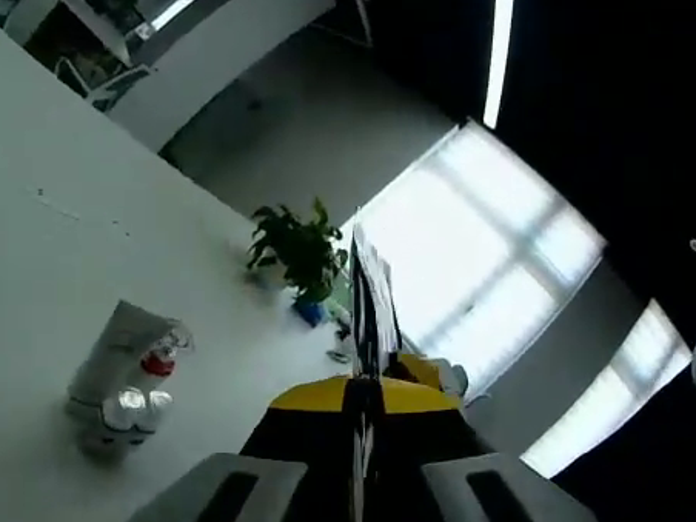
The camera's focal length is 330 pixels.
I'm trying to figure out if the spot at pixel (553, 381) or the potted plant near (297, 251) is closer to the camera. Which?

the potted plant near (297, 251)

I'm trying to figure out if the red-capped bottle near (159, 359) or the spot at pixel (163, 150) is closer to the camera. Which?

the red-capped bottle near (159, 359)

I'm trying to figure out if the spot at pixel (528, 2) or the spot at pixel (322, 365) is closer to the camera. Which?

the spot at pixel (322, 365)

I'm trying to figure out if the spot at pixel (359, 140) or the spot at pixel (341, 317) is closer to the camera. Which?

the spot at pixel (341, 317)

